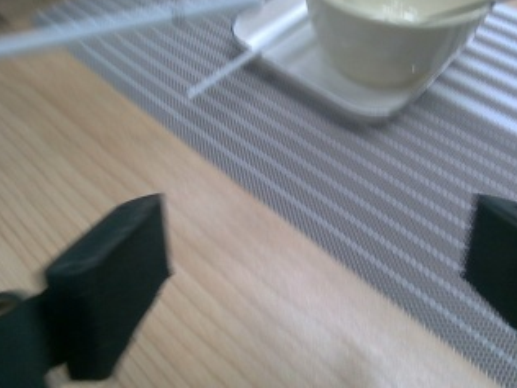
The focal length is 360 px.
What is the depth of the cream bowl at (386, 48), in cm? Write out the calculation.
Actual size ≈ 9.1 cm
Opposite edges: (319, 40), (467, 40)
Size in the image = 467 − 319 = 148 px
Distance from the camera = focal length × actual size / size in the image = 360 × 9.1 / 148 = 22.1 cm
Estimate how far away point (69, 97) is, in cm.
25.6
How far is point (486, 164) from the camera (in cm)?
22.4
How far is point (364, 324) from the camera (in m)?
0.171
